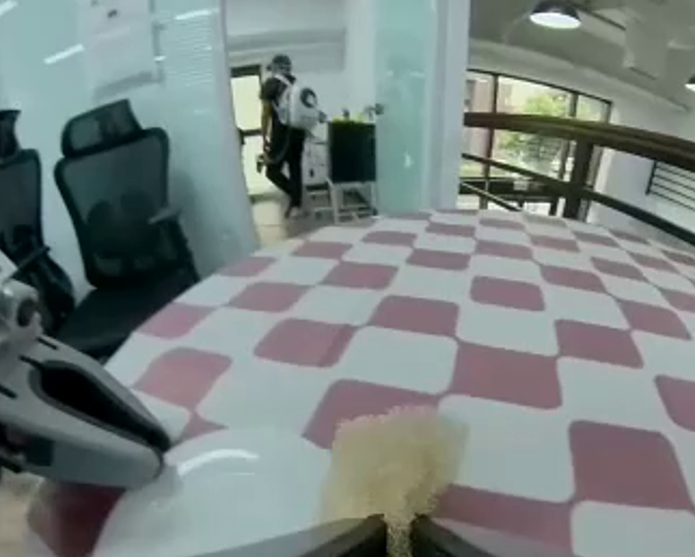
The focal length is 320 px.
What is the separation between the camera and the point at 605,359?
224 mm

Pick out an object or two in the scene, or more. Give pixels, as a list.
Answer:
- yellow sponge [389,463]

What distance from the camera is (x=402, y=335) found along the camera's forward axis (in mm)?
285

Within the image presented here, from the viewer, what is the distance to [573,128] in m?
0.98

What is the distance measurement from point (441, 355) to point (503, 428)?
86mm

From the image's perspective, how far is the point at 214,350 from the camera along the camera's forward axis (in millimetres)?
296

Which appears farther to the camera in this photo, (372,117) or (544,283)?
(372,117)

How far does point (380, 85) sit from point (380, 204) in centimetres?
86.9

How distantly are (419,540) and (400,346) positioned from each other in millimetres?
194

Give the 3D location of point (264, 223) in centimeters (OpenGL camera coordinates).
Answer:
(-87.0, 58.6, -348.6)

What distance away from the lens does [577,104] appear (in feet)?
14.82

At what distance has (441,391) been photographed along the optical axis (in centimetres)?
21.8

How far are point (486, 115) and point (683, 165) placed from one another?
106.6 centimetres

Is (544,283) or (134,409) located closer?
(134,409)

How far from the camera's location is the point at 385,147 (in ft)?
7.49

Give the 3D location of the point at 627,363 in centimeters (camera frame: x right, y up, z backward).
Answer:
(24.4, -6.4, -21.5)

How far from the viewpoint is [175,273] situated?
1.32 metres
